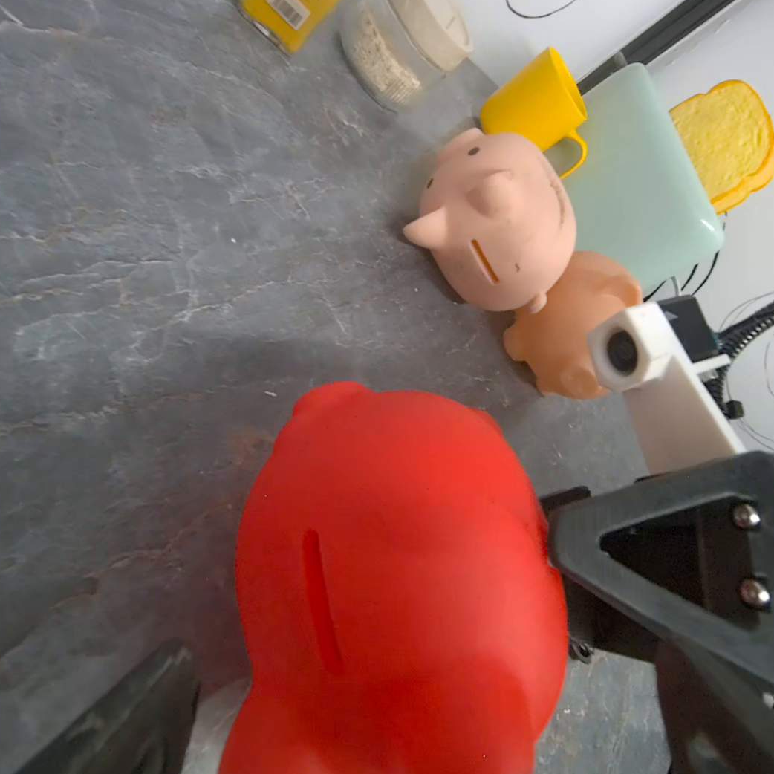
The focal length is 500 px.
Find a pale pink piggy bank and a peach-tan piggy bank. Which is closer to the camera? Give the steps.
Pale pink piggy bank: at (495, 225), depth ~ 31.5 cm
Peach-tan piggy bank: at (544, 340), depth ~ 38.4 cm
Comparison: 31.5 < 38.4
Closer to the camera: pale pink piggy bank
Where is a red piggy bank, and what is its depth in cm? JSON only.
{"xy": [396, 578], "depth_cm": 12.1}
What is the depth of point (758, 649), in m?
0.142
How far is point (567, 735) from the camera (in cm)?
29.6
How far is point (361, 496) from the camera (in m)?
0.129
